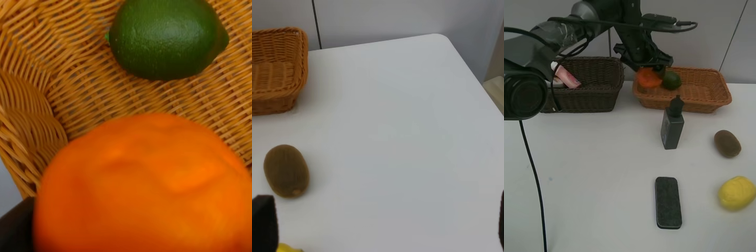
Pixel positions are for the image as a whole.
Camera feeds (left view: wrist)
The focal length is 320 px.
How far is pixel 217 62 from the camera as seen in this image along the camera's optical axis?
0.268 meters

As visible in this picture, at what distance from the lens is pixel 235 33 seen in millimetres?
272

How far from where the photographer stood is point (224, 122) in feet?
0.860

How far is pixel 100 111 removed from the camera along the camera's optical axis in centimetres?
26.0

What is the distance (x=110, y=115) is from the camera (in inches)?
10.22

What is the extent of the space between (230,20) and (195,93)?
0.072 m

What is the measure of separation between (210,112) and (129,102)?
6.8cm

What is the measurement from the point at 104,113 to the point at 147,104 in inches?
1.44

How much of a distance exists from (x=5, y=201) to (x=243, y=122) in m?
0.201

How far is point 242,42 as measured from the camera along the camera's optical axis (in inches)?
10.68

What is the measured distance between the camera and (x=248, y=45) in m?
0.271

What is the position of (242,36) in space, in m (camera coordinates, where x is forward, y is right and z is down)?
(0.272, 0.099, -0.077)

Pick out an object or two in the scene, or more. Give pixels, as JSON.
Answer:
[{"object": "green avocado", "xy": [168, 36]}, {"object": "orange", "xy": [147, 183]}]

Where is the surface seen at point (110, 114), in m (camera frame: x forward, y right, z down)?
(0.260, -0.012, -0.010)

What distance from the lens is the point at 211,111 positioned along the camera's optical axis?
263 millimetres
